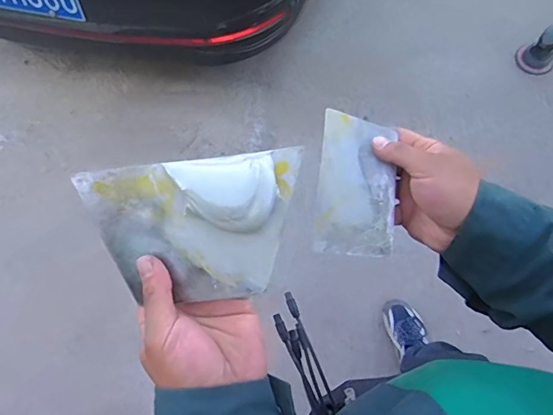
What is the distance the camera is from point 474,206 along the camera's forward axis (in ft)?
1.275

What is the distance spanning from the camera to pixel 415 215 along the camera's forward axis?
0.438 metres

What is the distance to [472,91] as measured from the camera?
1689 millimetres

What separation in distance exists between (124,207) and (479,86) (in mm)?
1640

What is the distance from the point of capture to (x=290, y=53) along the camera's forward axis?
1791mm

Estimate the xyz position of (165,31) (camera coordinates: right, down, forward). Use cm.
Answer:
(-33.5, -53.1, 138.3)

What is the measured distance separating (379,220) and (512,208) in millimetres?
112

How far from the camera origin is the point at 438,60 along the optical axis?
5.646 feet

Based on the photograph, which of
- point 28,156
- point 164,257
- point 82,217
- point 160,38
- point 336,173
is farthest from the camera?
point 28,156

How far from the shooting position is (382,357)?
138.4cm

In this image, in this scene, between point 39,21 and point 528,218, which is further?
point 39,21

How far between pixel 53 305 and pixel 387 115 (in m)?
1.315

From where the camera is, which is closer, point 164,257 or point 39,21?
point 164,257

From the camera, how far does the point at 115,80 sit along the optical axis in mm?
1863

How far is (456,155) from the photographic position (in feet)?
1.316

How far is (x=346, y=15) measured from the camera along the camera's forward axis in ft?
6.007

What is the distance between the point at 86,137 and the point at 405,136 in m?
1.573

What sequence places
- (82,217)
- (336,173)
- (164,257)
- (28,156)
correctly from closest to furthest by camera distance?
(164,257) < (336,173) < (82,217) < (28,156)

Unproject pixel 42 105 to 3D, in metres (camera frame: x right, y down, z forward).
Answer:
(-0.946, -0.415, 1.871)

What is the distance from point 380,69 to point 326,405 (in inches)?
57.24

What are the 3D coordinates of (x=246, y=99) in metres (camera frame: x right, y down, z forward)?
(-0.116, -0.417, 1.781)

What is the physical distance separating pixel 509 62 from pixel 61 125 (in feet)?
5.660
